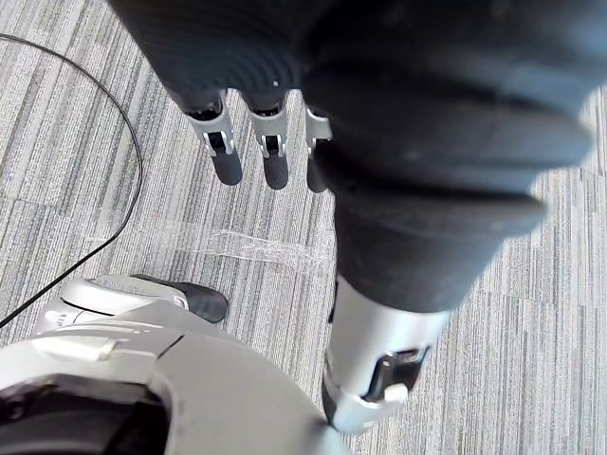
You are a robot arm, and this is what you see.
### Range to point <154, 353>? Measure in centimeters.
13.4 centimeters

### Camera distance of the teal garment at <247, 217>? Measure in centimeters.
Not in frame

